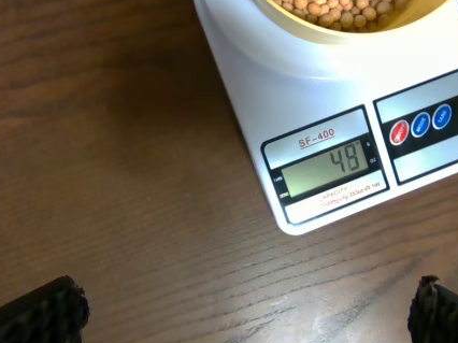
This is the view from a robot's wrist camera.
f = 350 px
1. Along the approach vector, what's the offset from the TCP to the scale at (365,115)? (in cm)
13.5
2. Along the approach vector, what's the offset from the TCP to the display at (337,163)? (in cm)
12.5
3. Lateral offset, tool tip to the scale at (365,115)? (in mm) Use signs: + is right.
68
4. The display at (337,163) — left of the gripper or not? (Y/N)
N
